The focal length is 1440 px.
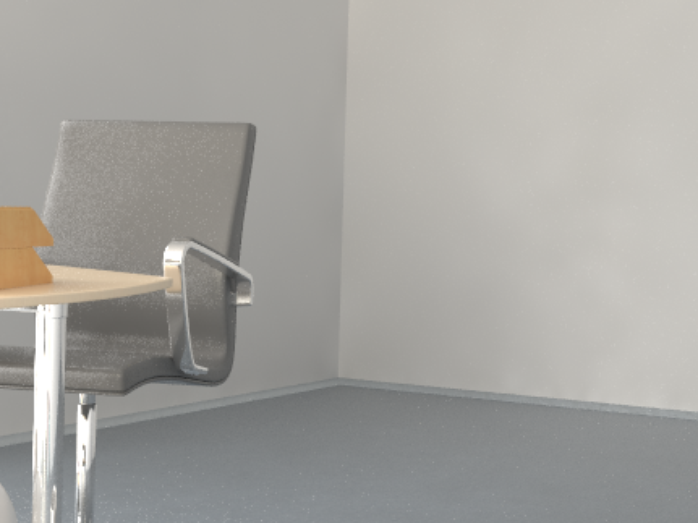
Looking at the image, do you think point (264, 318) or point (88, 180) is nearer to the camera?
point (88, 180)

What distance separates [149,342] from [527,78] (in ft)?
11.1

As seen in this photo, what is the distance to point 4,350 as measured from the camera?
298 cm

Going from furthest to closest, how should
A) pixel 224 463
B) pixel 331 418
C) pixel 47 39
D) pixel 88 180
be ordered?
pixel 331 418 → pixel 47 39 → pixel 224 463 → pixel 88 180

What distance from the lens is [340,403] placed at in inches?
244

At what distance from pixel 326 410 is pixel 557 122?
5.30ft

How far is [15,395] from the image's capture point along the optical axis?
5.10 metres

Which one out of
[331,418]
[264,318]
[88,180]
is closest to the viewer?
[88,180]

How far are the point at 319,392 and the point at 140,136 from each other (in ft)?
10.7

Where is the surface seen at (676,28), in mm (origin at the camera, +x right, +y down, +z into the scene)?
(1383, -987, 5974)

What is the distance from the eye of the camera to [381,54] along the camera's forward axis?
265 inches

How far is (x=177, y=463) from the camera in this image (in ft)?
15.6

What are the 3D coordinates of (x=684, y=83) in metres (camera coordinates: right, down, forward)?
(1.41, -0.75, 5.96)

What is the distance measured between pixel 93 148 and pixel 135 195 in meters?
0.17

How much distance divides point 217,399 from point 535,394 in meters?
1.40

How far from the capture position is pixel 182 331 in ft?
9.76

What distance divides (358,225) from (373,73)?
720 millimetres

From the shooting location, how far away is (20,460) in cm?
476

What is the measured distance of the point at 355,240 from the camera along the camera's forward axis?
6827 millimetres

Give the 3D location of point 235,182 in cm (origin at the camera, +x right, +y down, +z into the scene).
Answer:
(-26, -18, 333)

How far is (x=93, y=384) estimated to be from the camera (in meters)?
2.83

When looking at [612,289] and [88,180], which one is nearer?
[88,180]

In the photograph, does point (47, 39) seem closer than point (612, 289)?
Yes
